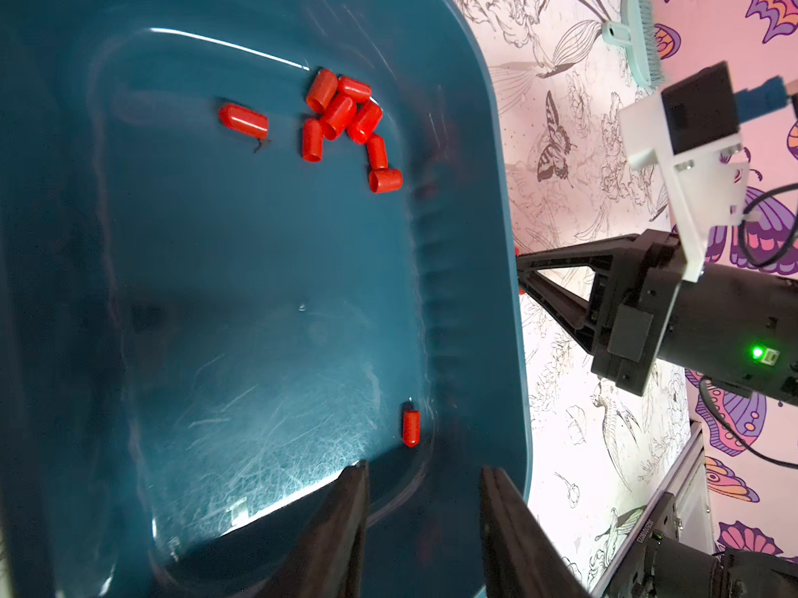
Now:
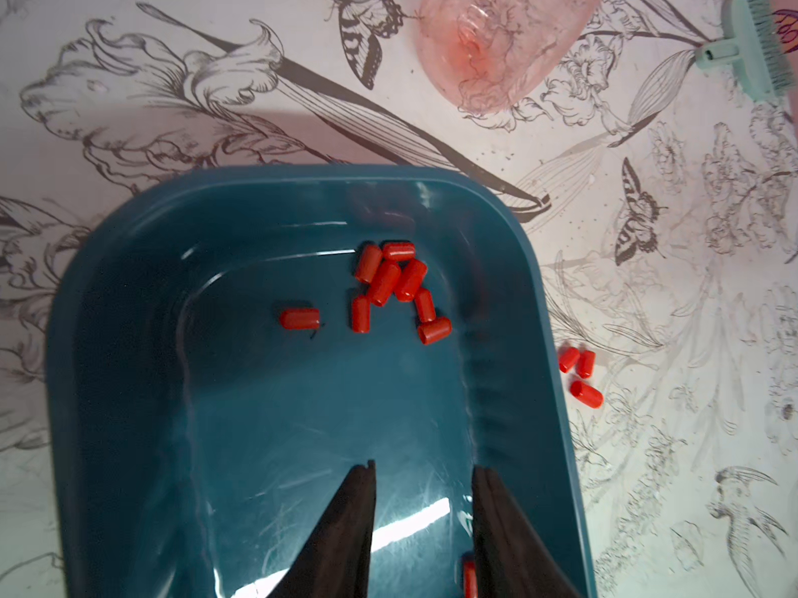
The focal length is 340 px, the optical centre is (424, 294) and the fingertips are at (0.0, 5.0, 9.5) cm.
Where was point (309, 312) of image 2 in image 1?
[256, 116]
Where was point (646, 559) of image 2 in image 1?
[548, 431]
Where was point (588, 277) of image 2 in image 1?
[516, 183]
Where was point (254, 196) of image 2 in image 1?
out of view
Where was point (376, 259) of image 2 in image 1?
[331, 87]
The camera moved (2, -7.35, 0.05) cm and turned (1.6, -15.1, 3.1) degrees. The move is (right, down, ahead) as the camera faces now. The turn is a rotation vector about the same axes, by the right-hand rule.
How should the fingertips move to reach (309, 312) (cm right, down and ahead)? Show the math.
Same point in image 1: (256, 116)
Lens distortion: small
Without the rotation = (256, 116) rotated by (-1.6, 15.1, -3.1) degrees = (350, 149)
Shift in y = 149 - 312 = -163 px
Pixels from centre = 149 - 294 = -145 px
Depth = (focal length · move down - pixels from centre · move ahead) / shift = (340 · (-7.35) - (-145) · 0.05) / (-163) = (-2499 - (-7.25)) / (-163) = -2491.75 / (-163) = 15.3 cm
Right of the camera = (x - centre x) · depth / focal length = (309 - 424) · 15.3 / 340 = -5.2 cm
Down from the camera = (y - centre y) · depth / focal length = (312 - 294) · 15.3 / 340 = 0.8 cm
From the fingertips = (right, down, depth) - fingertips = (-5.2, 0.8, 15.3) - (0.0, 5.0, 9.5) = (-5.2, -4.2, 5.8) cm
Between the fingers? no
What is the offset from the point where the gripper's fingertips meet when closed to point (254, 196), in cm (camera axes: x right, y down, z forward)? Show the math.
Same point in image 1: out of view, so can't triangulate
Depth by eye ≈ 11.2 cm
Right of the camera ≈ -5.6 cm
Down from the camera ≈ -3.0 cm
From the fingertips = (right, down, depth) - fingertips = (-5.6, -3.0, 11.2) - (0.0, 5.0, 9.5) = (-5.6, -8.0, 1.7) cm
Between the fingers? no
